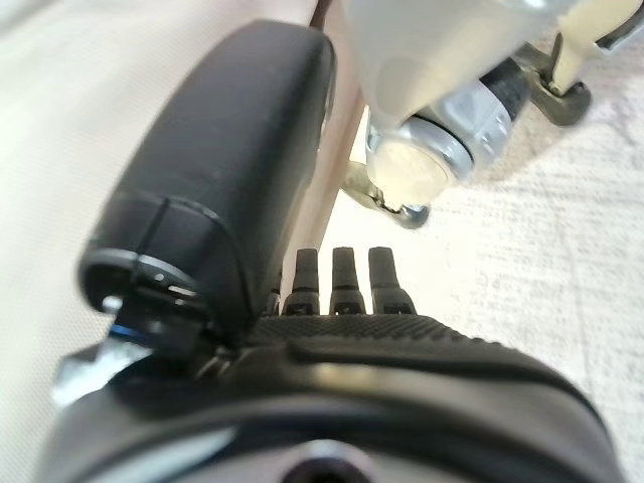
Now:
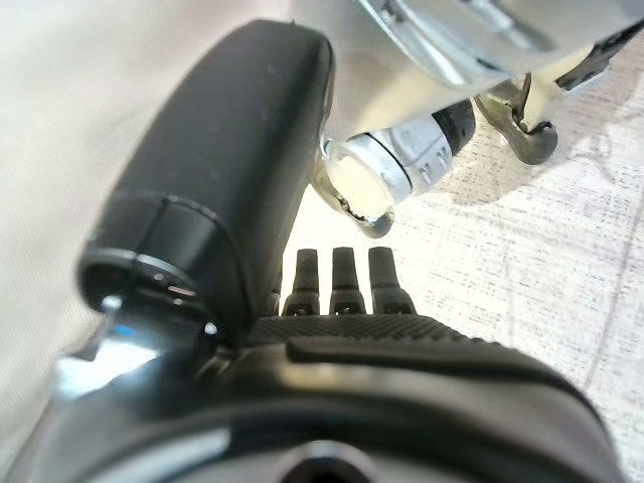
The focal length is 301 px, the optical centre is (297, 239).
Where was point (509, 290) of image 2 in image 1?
[568, 258]
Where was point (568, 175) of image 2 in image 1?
[607, 131]
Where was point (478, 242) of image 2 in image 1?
[524, 214]
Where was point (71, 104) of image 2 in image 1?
[124, 149]
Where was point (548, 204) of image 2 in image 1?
[593, 164]
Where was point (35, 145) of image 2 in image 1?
[99, 190]
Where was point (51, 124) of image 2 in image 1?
[110, 169]
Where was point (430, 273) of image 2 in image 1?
[479, 254]
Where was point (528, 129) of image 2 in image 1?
[561, 92]
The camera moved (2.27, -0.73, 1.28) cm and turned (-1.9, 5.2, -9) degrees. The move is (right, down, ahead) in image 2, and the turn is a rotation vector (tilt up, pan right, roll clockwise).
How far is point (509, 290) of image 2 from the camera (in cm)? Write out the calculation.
Same point in image 1: (568, 258)
Lens distortion: small
With the camera's turn undone = (568, 258) rotated by (1.9, -5.2, 9) degrees = (516, 284)
Disparity in x = 516 - 509 = 7 px, too small to triangulate
Depth ≈ 51.7 cm
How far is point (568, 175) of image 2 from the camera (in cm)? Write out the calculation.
Same point in image 1: (607, 131)
Lens distortion: small
With the camera's turn undone = (607, 131) rotated by (1.9, -5.2, 9) degrees = (570, 174)
Disparity in x = 570 - 568 = 2 px, too small to triangulate
Depth ≈ 53.3 cm
